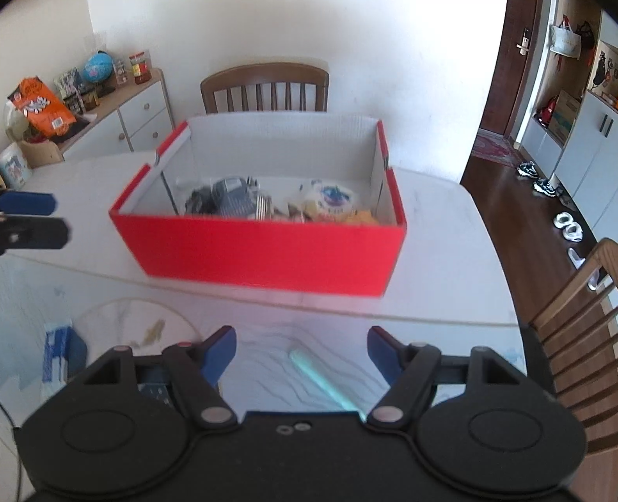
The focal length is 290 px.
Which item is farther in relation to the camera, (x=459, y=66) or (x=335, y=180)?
(x=459, y=66)

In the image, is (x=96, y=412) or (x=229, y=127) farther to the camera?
(x=229, y=127)

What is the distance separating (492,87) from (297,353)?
291.3 cm

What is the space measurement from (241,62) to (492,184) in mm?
1827

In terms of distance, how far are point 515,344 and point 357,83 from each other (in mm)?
983

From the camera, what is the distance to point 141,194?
288 millimetres

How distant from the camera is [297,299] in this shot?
0.304 meters

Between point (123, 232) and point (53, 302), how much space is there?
193 mm

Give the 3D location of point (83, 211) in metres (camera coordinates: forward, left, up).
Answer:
(0.410, 0.409, 0.077)

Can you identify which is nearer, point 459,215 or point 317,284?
point 317,284

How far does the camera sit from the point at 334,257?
0.255 metres

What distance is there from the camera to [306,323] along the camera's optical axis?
286mm

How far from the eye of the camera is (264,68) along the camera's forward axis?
2.846ft

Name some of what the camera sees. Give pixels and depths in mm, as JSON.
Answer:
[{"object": "round pale mat", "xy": [134, 329], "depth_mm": 274}, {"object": "pale green stick", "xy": [322, 381], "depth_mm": 242}, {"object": "round white packet", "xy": [333, 200], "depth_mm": 332}, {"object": "brown chair", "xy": [265, 74], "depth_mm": 884}, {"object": "white bench", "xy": [446, 247], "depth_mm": 355}, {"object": "red box", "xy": [271, 254], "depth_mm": 260}]

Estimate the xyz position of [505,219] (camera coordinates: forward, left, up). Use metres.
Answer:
(1.552, -1.256, 0.215)

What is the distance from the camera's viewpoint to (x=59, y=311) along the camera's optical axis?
27.9 cm

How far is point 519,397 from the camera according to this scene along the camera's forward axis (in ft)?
0.171

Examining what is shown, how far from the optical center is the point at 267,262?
0.886 ft
